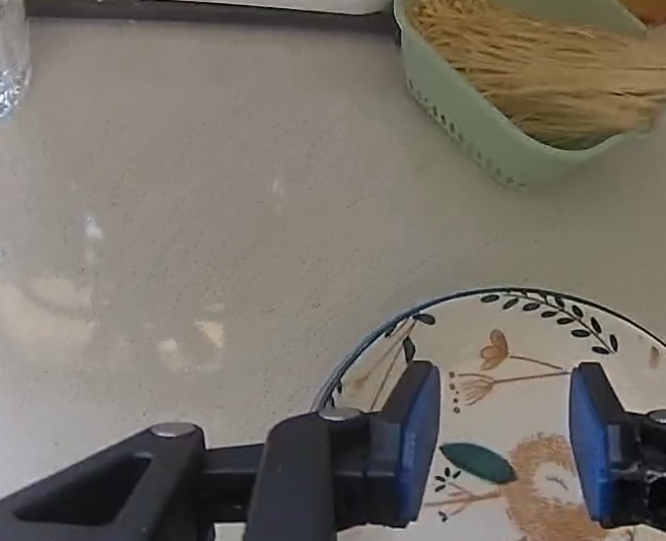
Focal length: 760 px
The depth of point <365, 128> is 40.3 cm.
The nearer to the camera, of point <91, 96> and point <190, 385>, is point <190, 385>.
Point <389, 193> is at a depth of 38.5 cm.
